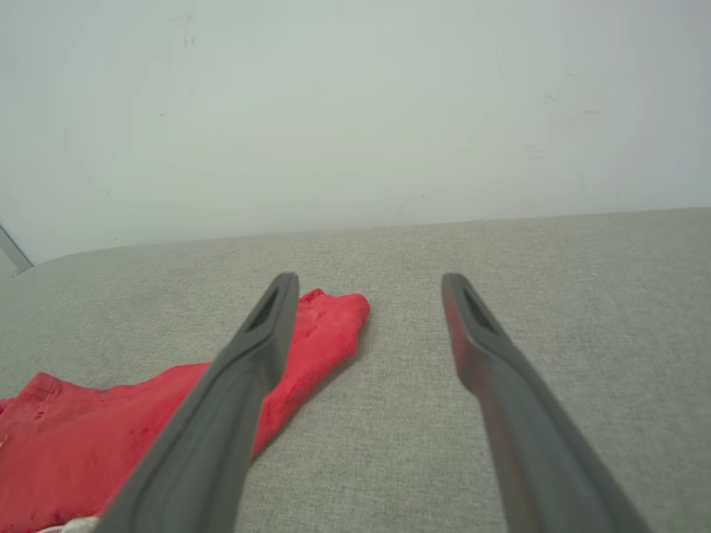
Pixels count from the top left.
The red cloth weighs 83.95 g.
Depth of the surface at 377,291 from the viewer?
=> It's 33.2cm away.
Which is nearer to the camera, would you say: the garment near 79,445 or the surface at 8,205?
=> The garment near 79,445, by the look of it.
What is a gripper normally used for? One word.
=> grasping
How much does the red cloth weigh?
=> 83.95 g
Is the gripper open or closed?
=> it is open
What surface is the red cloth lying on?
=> a grey fabric-like surface
Roughly how far is the garment near 79,445 from the surface at 101,35 in the actual scene?
=> Looks like 62.2cm.
